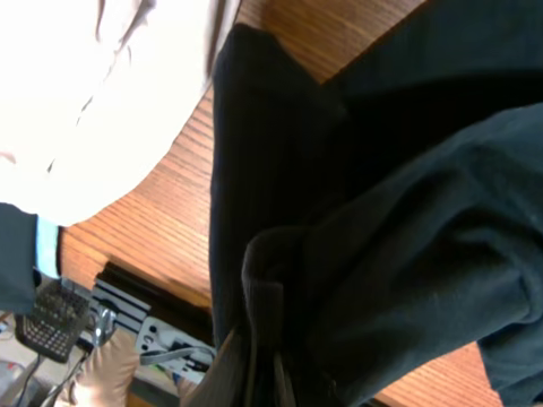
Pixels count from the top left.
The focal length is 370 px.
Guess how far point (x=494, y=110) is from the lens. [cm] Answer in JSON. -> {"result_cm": 15.9}
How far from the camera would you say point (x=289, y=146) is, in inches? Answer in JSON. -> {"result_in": 5.9}
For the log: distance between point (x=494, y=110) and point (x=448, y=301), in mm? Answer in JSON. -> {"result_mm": 84}
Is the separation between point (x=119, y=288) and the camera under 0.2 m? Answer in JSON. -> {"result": false}
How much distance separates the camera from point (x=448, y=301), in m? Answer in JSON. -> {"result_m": 0.148}
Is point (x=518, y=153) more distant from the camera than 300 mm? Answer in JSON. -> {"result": false}
